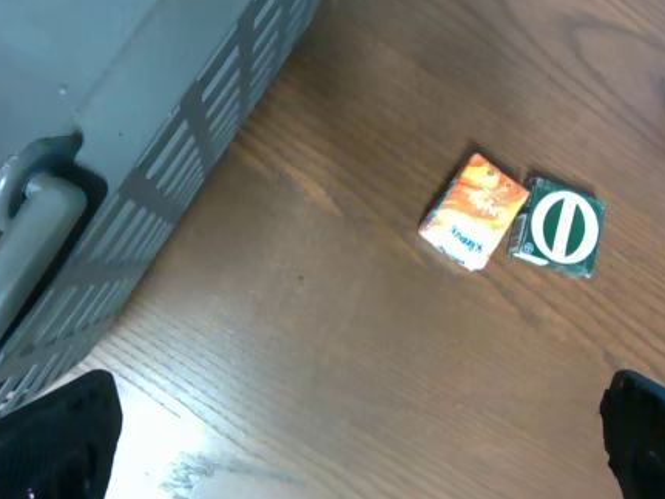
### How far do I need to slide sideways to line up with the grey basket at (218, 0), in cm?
Laterally, the grey basket at (218, 0) lies away from the gripper tips by 5.0 centimeters left.

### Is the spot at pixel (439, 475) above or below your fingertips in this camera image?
The spot at pixel (439, 475) appears below the fingertips in the camera image.

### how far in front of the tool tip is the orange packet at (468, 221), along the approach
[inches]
The approach-axis offset between the TCP and the orange packet at (468, 221) is 10.3 inches.

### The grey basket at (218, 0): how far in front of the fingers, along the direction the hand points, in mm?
Along the gripper's pointing direction, the grey basket at (218, 0) lies ahead of the fingertips by 129 millimeters.

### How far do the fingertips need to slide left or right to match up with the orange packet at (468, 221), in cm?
To line the gripper up with the orange packet at (468, 221), it needs to move 8.2 centimeters right.

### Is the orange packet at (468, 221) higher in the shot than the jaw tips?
Yes.

